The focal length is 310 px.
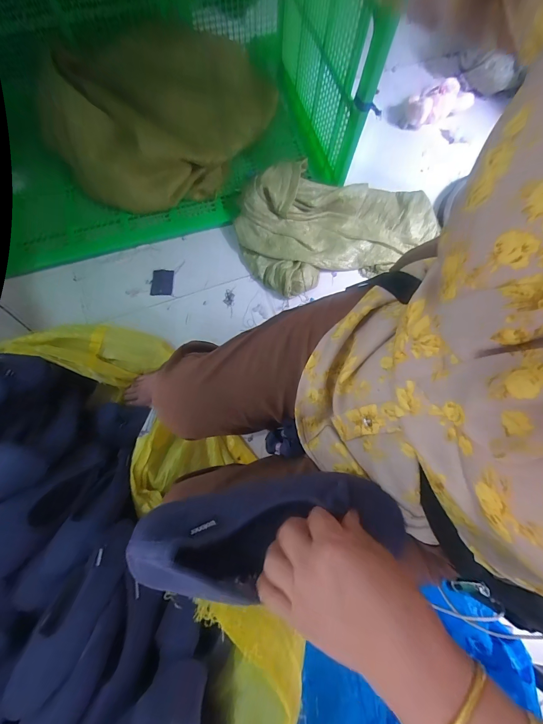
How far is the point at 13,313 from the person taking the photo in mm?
832

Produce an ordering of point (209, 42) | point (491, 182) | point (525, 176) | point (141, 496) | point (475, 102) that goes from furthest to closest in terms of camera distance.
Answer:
point (475, 102)
point (209, 42)
point (141, 496)
point (491, 182)
point (525, 176)

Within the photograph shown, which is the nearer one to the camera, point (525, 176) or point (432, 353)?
point (525, 176)

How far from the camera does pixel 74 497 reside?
0.59 meters

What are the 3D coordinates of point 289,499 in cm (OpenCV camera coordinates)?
(1.8, 13.3, 30.3)

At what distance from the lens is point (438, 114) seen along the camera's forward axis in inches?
41.23

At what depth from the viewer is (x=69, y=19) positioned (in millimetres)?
774

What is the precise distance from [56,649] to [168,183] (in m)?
1.01

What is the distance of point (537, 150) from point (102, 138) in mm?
943

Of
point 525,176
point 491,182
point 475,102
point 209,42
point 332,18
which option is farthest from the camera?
point 475,102

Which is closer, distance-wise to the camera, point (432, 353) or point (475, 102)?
point (432, 353)

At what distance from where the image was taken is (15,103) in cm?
95.9

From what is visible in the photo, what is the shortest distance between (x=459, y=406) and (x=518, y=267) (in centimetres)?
8.6

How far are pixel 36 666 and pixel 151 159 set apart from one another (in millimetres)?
1024

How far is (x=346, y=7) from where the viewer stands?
656 millimetres

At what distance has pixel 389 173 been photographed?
1.04 meters

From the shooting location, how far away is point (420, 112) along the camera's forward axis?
1039 millimetres

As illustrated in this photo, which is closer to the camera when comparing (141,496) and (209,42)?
(141,496)

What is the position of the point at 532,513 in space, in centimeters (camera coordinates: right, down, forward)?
(13.4, 7.7, 16.0)

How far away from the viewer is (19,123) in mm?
951

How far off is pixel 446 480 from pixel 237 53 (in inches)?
45.23

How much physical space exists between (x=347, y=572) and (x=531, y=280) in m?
0.22

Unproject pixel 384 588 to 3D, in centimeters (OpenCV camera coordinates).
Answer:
(7.6, 15.1, 21.0)
